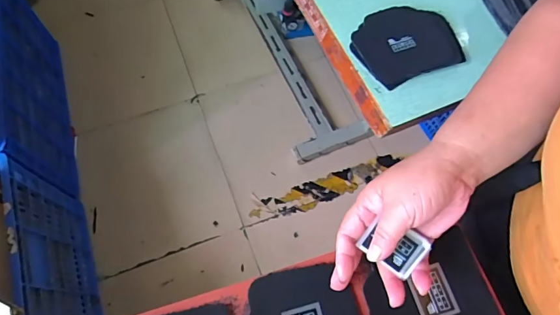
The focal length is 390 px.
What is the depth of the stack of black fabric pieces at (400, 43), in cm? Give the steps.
Endpoints: (359, 61), (450, 25)
Physical size: about 14.5 cm
Apparent size = sqrt((450 - 359)^2 + (61 - 25)^2) = 98 px
Depth = focal length * physical size / apparent size = 390 * 14.5 / 98 = 57.7 cm
